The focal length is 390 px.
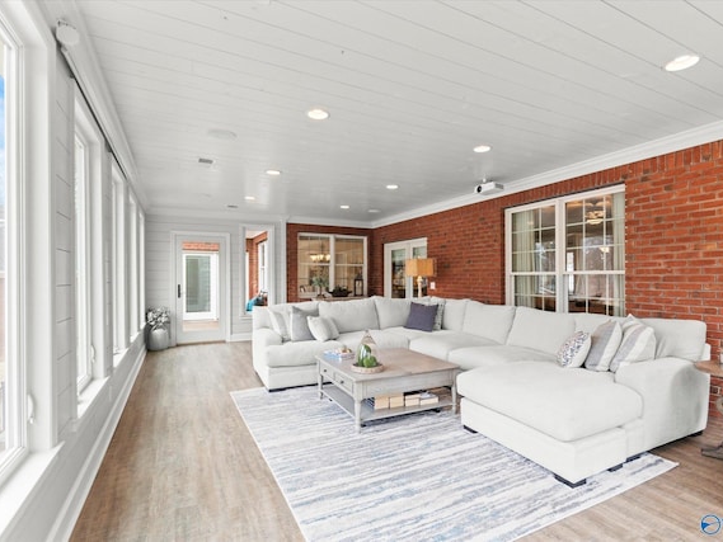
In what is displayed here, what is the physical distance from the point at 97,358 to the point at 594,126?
434 centimetres

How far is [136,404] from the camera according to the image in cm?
389

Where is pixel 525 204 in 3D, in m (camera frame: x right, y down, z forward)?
(2.15, -0.86, 5.07)

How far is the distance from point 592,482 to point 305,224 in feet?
22.0

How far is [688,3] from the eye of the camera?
1740mm

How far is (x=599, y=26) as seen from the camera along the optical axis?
191cm

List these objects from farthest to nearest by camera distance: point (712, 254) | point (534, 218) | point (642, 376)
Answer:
1. point (534, 218)
2. point (712, 254)
3. point (642, 376)

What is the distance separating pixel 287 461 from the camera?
105 inches

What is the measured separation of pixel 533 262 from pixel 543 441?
121 inches

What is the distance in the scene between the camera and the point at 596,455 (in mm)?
2341

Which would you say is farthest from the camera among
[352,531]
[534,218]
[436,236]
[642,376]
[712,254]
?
[436,236]

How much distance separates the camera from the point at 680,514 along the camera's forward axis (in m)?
2.01

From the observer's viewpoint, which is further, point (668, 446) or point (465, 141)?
point (465, 141)

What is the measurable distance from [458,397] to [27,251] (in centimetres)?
354

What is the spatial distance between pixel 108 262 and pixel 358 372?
2.21 m

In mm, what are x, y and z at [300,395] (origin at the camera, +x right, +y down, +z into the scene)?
(-634, 1304, 4123)

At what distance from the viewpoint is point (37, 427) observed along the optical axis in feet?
5.58

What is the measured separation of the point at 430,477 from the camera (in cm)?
241

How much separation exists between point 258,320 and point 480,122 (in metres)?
3.59

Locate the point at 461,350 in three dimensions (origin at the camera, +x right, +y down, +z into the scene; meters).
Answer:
(1.05, 0.83, 4.05)

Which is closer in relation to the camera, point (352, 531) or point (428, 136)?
point (352, 531)

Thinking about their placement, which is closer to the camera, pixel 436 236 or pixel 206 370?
pixel 206 370

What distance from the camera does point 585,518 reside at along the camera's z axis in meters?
1.99
